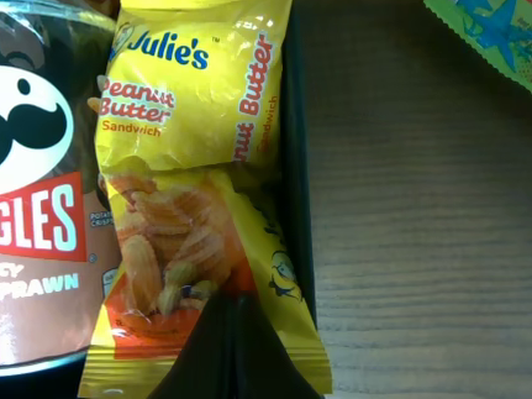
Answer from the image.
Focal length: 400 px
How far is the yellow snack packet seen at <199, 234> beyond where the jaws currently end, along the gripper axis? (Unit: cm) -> 1.1
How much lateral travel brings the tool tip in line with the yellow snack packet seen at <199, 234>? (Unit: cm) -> left: 0.7
